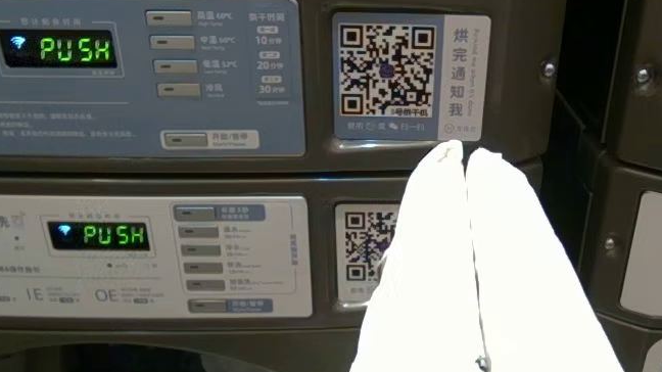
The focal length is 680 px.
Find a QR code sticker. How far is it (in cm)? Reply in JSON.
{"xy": [386, 50], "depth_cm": 43.1}
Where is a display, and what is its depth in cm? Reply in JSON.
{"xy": [37, 47], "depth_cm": 41.5}
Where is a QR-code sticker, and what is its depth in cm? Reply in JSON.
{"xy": [364, 221], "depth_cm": 48.9}
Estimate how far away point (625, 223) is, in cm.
51.2
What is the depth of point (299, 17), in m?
0.412
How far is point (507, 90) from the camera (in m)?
0.454
